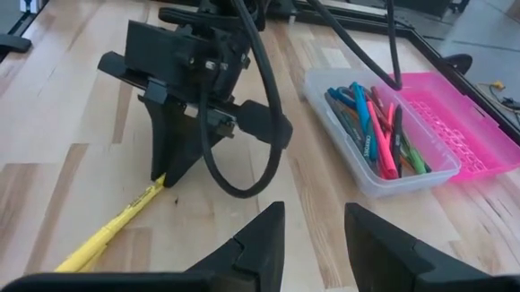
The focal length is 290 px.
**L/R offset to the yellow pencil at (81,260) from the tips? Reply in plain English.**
The arm's lateral step to align the jaws with the yellow pencil at (81,260) is 163 millimetres to the left.

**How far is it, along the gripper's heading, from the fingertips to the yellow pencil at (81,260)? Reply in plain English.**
To be level with the yellow pencil at (81,260), the gripper must still advance 78 millimetres.

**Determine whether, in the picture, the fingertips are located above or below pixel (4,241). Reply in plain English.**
The fingertips appear above pixel (4,241) in the picture.

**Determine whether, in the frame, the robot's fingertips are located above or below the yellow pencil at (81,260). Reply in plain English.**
The robot's fingertips appear above the yellow pencil at (81,260) in the frame.

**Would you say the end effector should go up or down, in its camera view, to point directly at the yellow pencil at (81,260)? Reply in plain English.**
Going by the hand-eye camera, the hand must shift toward the yellow pencil at (81,260) down.

